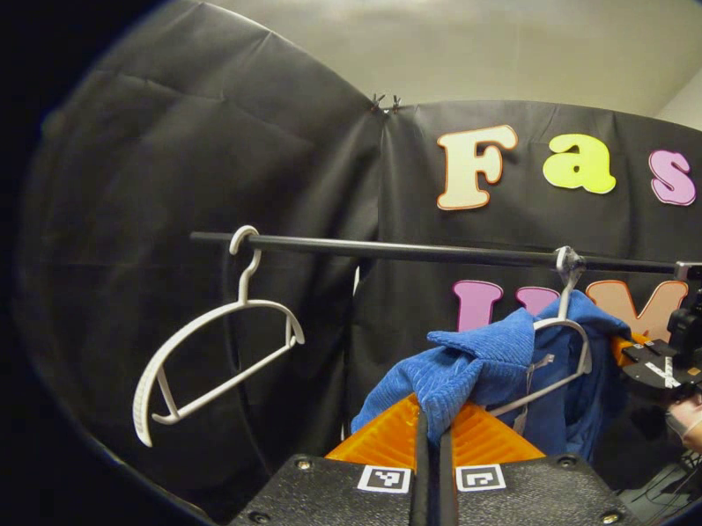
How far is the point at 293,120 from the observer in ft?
2.233

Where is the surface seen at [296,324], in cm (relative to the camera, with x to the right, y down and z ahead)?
(-8.8, 10.4, 42.1)

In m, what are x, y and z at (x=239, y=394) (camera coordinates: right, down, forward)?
(-0.148, 0.173, 0.290)

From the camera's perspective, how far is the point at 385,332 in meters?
0.896

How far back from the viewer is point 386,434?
0.302 feet

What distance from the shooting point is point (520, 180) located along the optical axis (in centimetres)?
68.4

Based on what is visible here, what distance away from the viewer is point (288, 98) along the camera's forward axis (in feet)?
2.124

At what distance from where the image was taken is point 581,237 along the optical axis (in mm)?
556

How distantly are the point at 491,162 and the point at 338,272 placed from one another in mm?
619

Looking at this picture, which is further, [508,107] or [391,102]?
[391,102]

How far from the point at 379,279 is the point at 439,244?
0.804 ft

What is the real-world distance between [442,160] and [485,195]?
0.749 ft

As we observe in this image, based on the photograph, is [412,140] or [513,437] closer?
[513,437]

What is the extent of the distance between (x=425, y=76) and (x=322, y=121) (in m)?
0.707

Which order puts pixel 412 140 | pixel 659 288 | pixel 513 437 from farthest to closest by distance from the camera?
pixel 412 140
pixel 659 288
pixel 513 437

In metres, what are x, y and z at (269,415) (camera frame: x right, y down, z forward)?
(-0.259, 0.462, 0.655)

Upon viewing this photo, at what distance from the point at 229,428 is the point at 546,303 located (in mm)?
911

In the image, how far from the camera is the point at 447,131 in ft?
2.853

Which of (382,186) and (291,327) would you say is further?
(382,186)

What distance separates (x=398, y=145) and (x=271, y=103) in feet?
1.823

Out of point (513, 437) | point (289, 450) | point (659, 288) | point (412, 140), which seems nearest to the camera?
point (513, 437)

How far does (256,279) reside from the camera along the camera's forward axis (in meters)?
0.650

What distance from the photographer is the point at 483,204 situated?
2.429 ft
